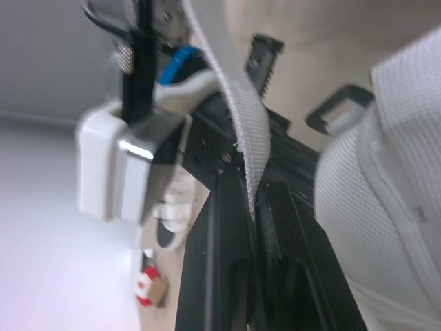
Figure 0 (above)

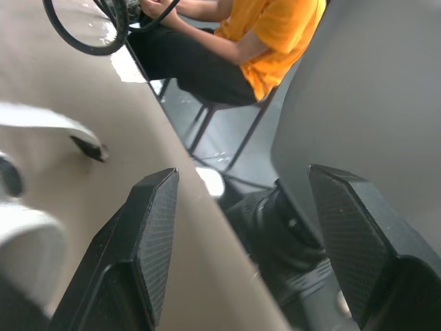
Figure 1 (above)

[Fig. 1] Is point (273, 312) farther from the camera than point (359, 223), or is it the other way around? point (273, 312)
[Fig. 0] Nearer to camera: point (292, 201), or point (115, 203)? point (292, 201)
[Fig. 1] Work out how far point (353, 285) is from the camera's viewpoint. 73 millimeters
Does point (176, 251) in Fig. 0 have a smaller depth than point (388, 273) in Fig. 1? no
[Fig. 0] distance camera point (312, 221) 65 millimeters
